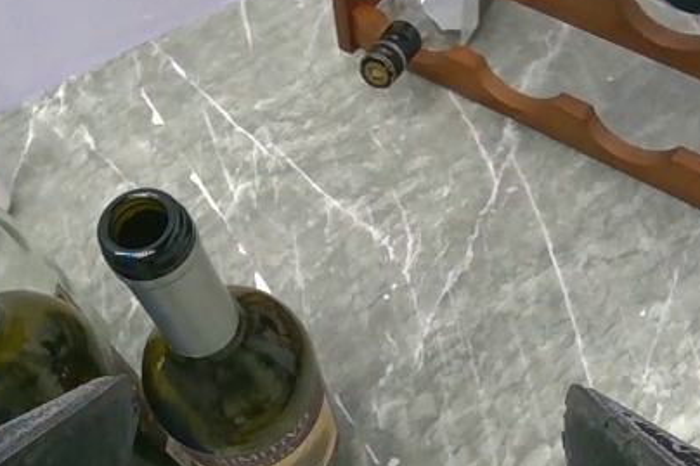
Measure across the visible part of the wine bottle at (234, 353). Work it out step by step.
True size ≈ 6.9 cm
Edges: (144, 382), (304, 331)
Size in the image = √((304 - 144)² + (382 - 331)²) = 168 px
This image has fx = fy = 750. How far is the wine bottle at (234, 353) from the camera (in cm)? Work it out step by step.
Distance from the camera = focal length × true size / size in the image = 750 × 6.9 / 168 = 30.8 cm
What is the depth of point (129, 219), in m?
0.23
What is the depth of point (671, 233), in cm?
55.0
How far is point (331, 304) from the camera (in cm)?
54.0
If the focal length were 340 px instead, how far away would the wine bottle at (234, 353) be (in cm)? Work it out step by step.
Distance from the camera = focal length × true size / size in the image = 340 × 6.9 / 168 = 14.0 cm
